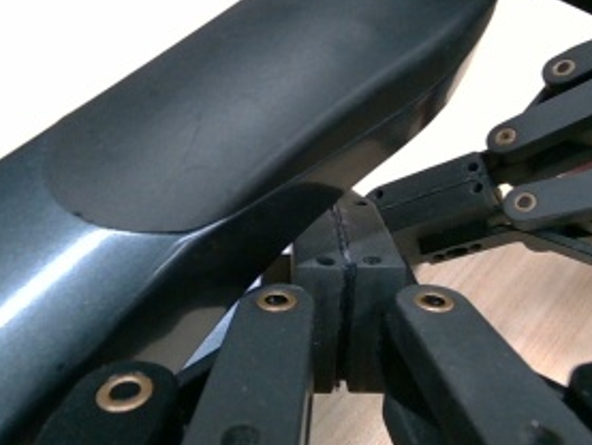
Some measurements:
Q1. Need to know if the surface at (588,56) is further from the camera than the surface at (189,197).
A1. Yes.

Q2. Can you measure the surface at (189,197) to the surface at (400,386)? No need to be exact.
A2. Around 47 millimeters.

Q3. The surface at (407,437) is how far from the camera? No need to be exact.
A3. Around 73 millimeters.

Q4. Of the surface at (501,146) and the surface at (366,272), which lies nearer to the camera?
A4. The surface at (366,272).

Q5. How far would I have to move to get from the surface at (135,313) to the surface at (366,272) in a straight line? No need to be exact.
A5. Around 39 millimeters.

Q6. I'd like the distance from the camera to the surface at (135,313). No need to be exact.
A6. Around 73 millimeters.

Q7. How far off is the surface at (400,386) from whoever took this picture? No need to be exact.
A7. Around 76 millimeters.

